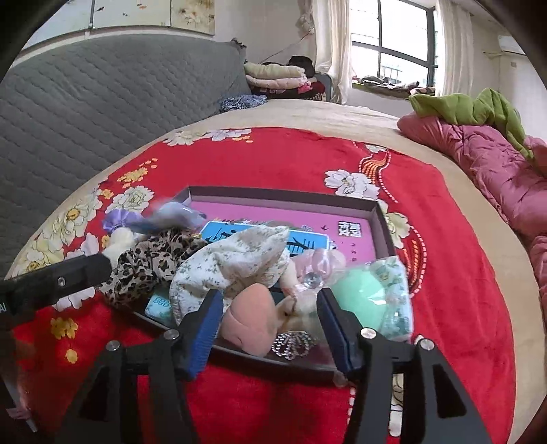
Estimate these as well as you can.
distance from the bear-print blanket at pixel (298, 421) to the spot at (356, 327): not found
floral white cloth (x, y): (232, 263)
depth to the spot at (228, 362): 143 mm
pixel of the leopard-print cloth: (154, 263)
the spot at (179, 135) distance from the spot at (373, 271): 690 mm
